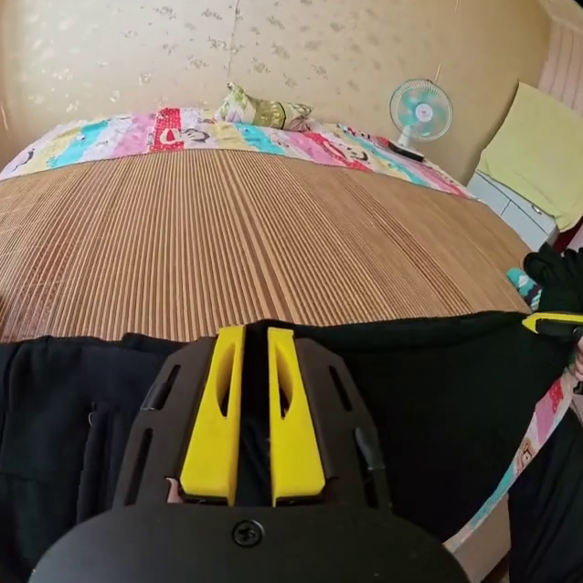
Input: What's the camera depth reading for point (x=199, y=274)?
Output: 14 in
Input: Give the 3D distance separating point (x=482, y=270) and point (x=152, y=143).
Output: 46 in
Input: For this image, determine the depth of point (x=152, y=143).
Output: 31 in
Input: From where this photo was taken, how far away is point (x=75, y=276)?
Output: 12 in
Input: Point (x=298, y=282): less than 7 in from camera? (yes/no)
Output: no
Input: Could you estimate how far point (x=57, y=227) is from the camera?
Output: 15 in
